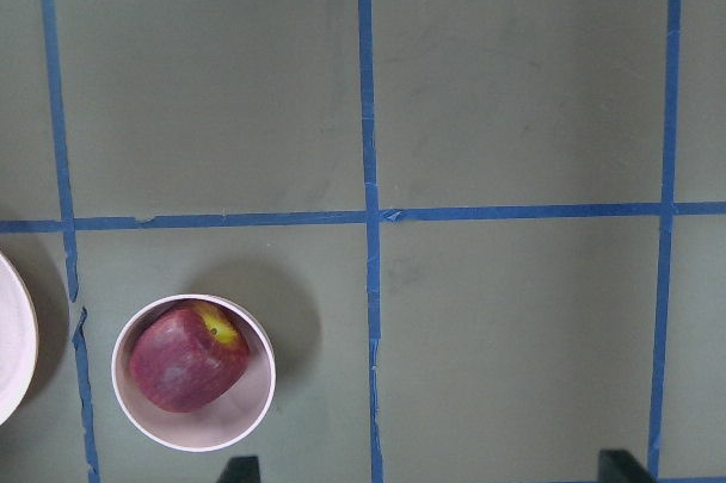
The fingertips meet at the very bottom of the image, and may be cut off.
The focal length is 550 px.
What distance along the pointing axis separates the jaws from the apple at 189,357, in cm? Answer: 23.5
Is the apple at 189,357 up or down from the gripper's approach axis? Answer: down
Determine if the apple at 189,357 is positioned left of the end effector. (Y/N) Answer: Y
